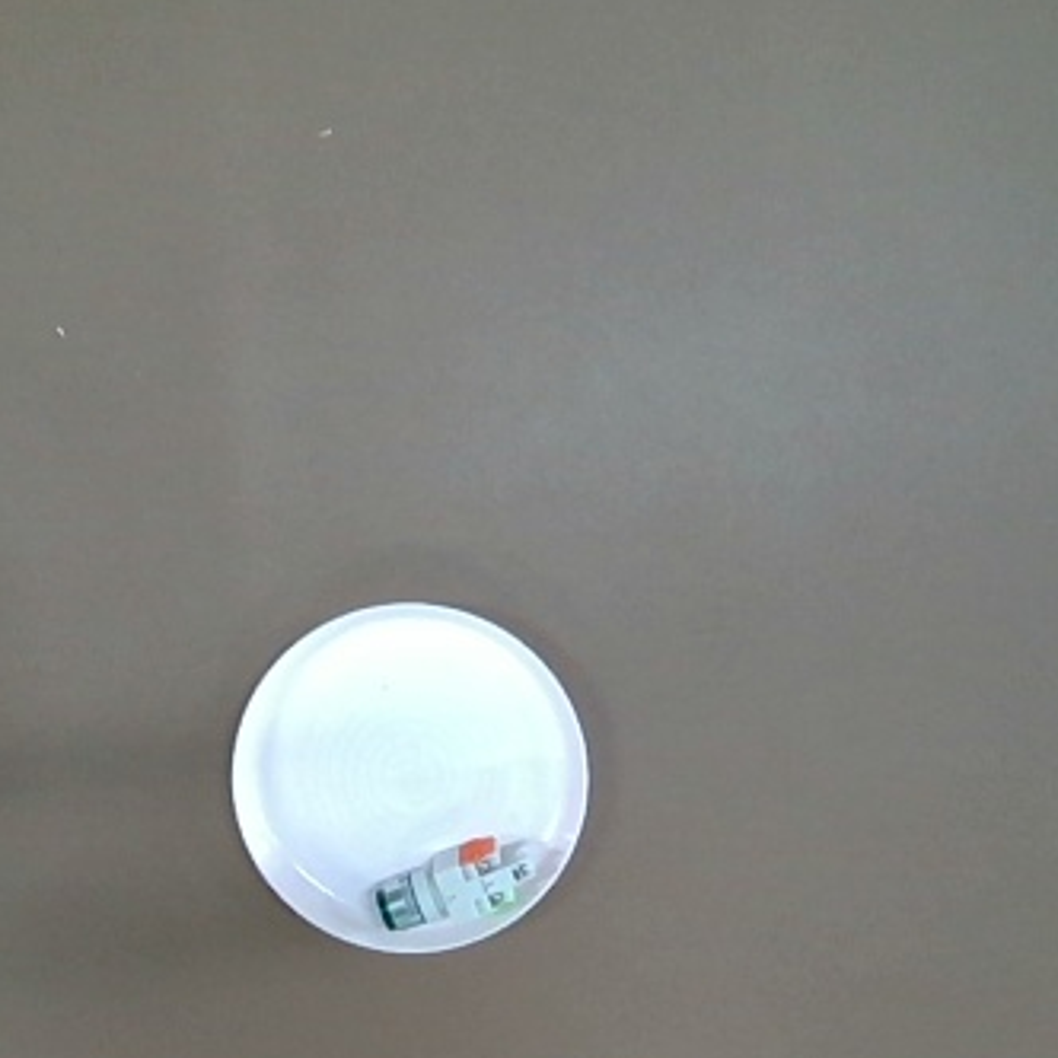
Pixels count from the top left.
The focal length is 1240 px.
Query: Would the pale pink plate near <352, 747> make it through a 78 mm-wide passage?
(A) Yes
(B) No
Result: (B)
